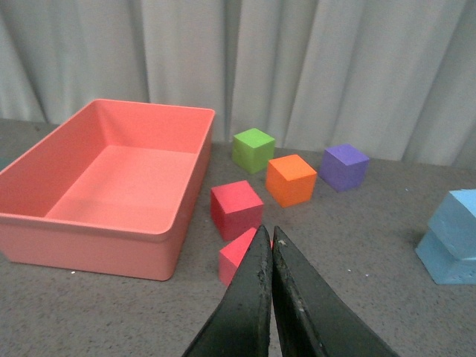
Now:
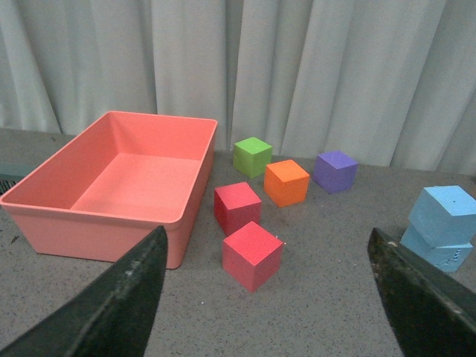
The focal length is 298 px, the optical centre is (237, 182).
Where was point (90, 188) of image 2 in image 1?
[75, 185]
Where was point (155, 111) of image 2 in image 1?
[147, 99]
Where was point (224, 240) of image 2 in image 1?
[221, 251]
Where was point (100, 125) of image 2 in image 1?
[85, 115]
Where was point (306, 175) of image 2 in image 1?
[313, 173]
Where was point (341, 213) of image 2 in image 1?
[350, 215]
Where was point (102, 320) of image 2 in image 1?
on the gripper
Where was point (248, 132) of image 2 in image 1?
[249, 121]
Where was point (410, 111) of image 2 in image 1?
[426, 101]
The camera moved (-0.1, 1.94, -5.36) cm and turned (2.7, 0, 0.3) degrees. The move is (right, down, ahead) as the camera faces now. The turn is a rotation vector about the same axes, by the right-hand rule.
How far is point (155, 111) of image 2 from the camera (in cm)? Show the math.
Same point in image 1: (147, 99)
Lens distortion: small
Corrected for the turn = (147, 99) rotated by (-2.7, 0, -0.3) degrees = (148, 114)
Shift in x = 148 - 155 = -7 px, too small to triangulate
Estimated depth ~ 74.6 cm
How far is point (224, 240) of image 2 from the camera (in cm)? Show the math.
Same point in image 1: (221, 251)
Lens distortion: small
Corrected for the turn = (221, 251) rotated by (-2.7, 0, -0.3) degrees = (221, 266)
Shift in y = 266 - 240 = 26 px
Pixels from centre = 266 - 182 = 84 px
Depth = (focal length * move down - pixels from centre * move ahead) / shift = (298 * 1.94 - 84 * (-5.36)) / 26 = (578.12 - (-450.24)) / 26 = 1028.36 / 26 = 39.6 cm
